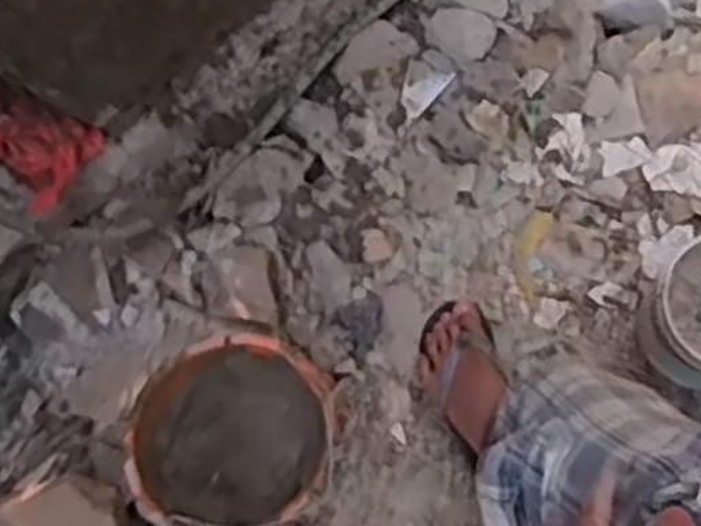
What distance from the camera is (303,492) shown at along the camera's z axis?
4.457ft

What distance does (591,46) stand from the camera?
4.888 ft

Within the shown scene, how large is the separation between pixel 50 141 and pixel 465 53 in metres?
0.60

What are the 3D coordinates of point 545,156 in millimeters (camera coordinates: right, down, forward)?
(281, -153, 1492)

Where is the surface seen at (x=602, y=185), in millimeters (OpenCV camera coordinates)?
(359, -111, 1473)

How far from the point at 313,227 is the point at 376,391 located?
0.803 feet

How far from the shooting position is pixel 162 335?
148.5cm

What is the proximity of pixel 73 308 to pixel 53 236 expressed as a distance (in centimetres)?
10.2

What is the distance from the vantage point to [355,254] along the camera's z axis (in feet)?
4.89

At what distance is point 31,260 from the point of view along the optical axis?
1492mm

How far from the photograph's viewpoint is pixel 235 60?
148.3 cm

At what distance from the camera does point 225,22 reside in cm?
134.0

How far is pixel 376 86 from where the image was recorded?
1563 mm

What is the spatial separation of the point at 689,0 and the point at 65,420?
108.8 cm

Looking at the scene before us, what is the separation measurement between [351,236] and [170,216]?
261 mm

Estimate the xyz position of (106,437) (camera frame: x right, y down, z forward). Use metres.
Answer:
(-0.322, 0.228, 1.476)

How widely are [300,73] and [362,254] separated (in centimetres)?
28.9

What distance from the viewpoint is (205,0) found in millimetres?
1280
